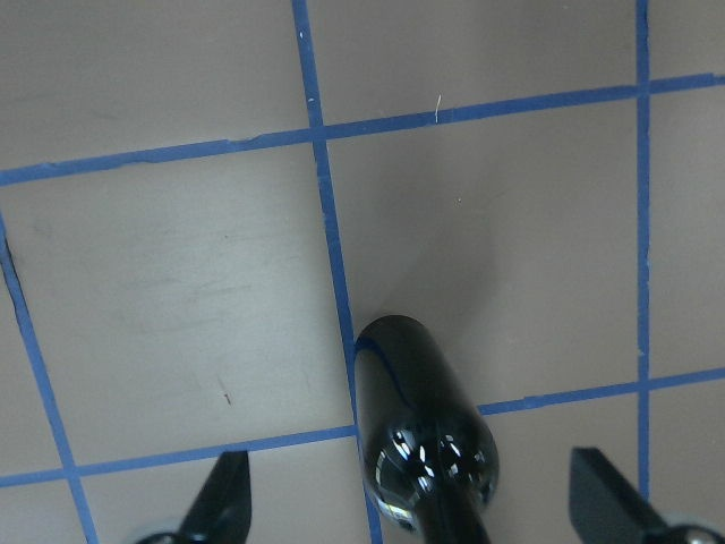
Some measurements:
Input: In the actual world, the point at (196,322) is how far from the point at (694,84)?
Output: Close to 0.415 m.
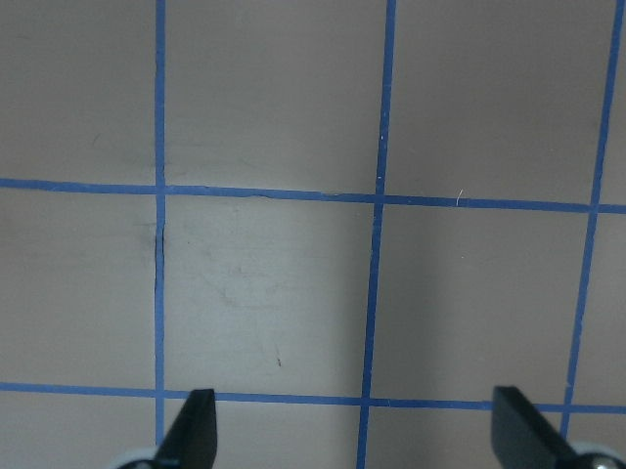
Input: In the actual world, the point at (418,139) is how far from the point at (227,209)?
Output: Close to 0.222 m.
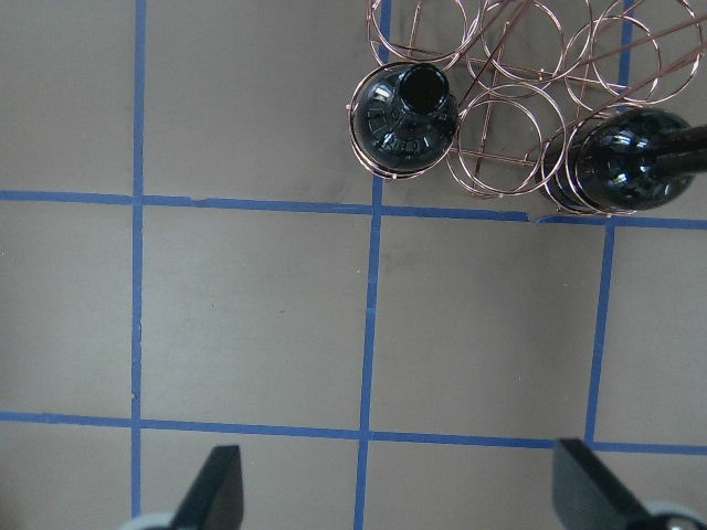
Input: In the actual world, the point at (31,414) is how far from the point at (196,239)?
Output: Close to 0.266 m.
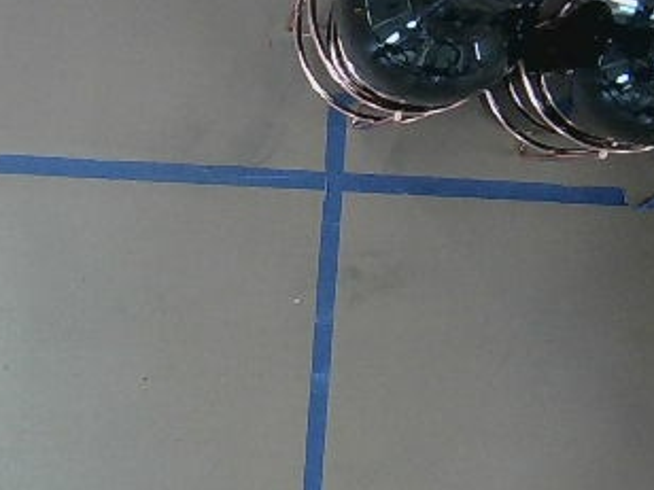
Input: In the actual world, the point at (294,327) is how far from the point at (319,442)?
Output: Close to 0.063 m.
